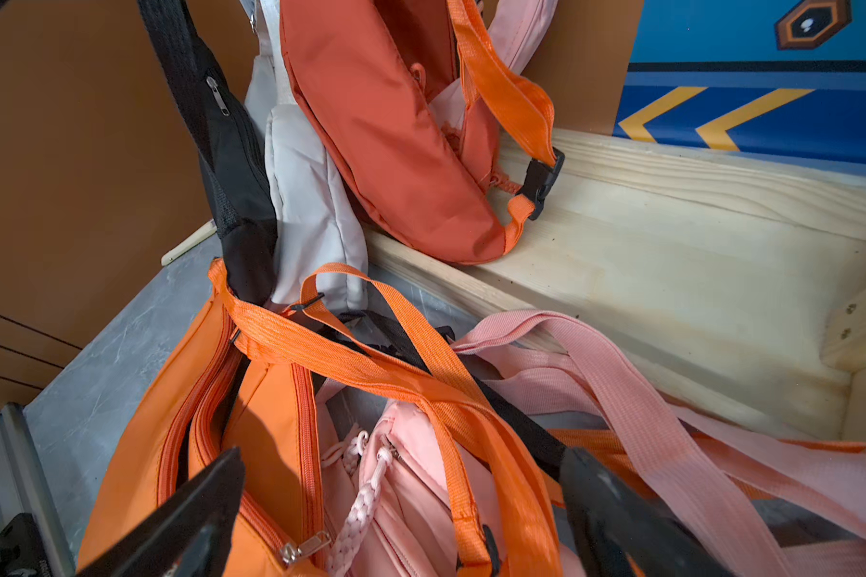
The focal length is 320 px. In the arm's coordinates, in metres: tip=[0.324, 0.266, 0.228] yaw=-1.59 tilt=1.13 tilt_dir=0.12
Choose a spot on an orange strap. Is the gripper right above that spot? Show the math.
Orange strap: pixel (520, 105)
Going straight down, the gripper lands at: (461, 502)
Error right in the image ≈ 0.084 m
Error up in the image ≈ 0.254 m
Image right, in the arm's axes = (cos(yaw), sin(yaw)) = (cos(-1.59), sin(-1.59)) = (-0.019, -1.000)
Image up, in the arm's axes = (-sin(yaw), cos(yaw)) = (1.000, -0.019)
Move = error right × image right + error up × image up = 0.084 × (-0.019, -1.000) + 0.254 × (1.000, -0.019) = (0.252, -0.089) m
Target = tip + move = (0.324, 0.266) + (0.252, -0.089) = (0.576, 0.177) m
Distance to move = √(0.252² + (-0.089)²) = 0.267 m
Lined up (within 0.02 m)? 0.267 ≥ 0.02, so no
